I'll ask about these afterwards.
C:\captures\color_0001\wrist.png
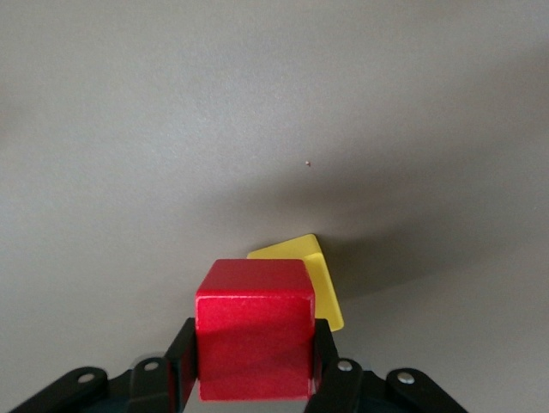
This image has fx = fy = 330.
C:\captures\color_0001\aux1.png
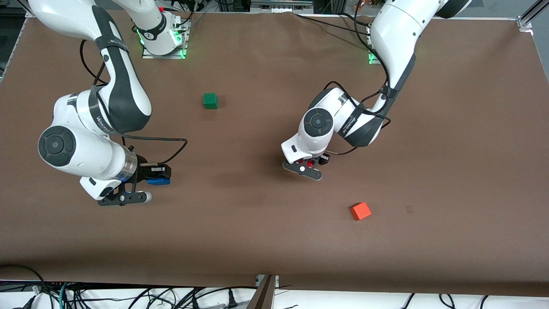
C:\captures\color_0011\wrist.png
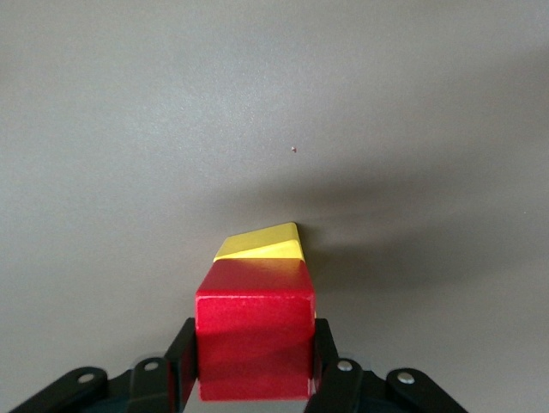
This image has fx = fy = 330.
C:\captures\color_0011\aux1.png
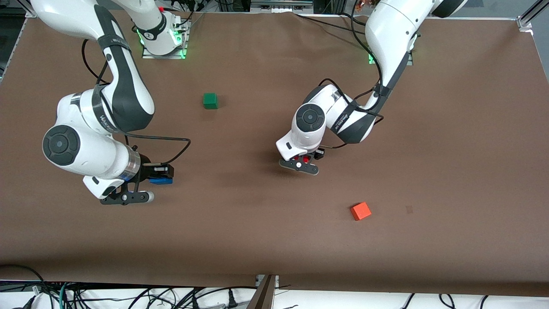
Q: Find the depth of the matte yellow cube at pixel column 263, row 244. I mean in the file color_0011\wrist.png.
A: Roughly 195 millimetres
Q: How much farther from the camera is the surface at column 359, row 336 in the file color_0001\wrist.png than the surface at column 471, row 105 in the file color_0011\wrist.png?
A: 37 millimetres
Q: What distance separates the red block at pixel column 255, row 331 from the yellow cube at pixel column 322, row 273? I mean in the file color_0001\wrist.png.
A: Roughly 65 millimetres
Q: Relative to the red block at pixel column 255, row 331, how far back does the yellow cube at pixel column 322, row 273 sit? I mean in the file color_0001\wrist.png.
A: Roughly 53 millimetres
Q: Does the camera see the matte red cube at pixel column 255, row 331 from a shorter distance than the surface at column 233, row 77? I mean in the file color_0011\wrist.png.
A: Yes
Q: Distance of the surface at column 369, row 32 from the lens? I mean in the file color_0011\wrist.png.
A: Roughly 206 millimetres
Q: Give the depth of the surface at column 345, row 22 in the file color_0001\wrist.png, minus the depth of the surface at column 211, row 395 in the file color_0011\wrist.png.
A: 70 millimetres
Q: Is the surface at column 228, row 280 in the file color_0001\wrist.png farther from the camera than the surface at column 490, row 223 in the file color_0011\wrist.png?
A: No
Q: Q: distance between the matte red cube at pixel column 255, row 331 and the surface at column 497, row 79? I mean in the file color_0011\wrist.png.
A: Roughly 213 millimetres
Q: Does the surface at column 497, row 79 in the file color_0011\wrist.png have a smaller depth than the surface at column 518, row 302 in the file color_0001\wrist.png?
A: Yes
